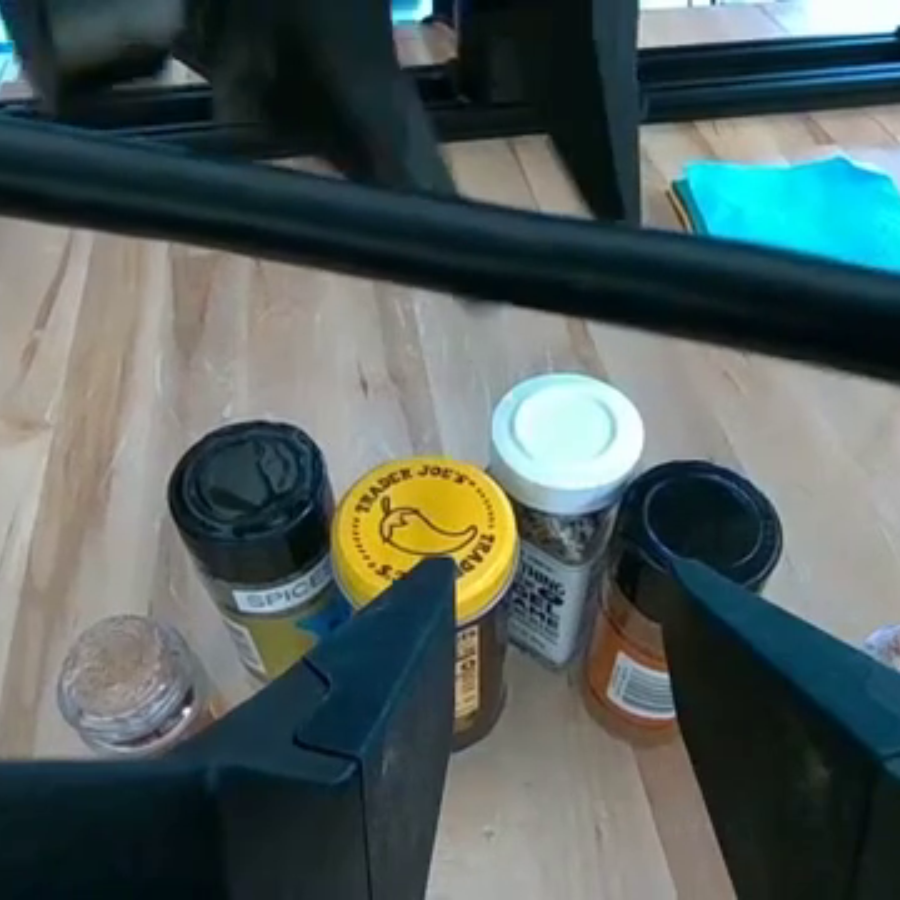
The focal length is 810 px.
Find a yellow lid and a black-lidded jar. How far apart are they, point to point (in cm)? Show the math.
Yellow lid: pixel (426, 508), depth ≈ 21.5 cm
Black-lidded jar: pixel (248, 488), depth ≈ 22.2 cm
Difference in the image plane ≈ 5.0 cm
Depth difference = 22.2 - 21.5 = 0.7 cm
Distance = sqrt(difference in the image plane^2 + depth difference^2) = sqrt(5.0^2 + 0.7^2) = 5.0 cm
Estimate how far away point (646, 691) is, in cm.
25.5
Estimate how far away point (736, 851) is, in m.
0.083
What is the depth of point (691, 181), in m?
0.485
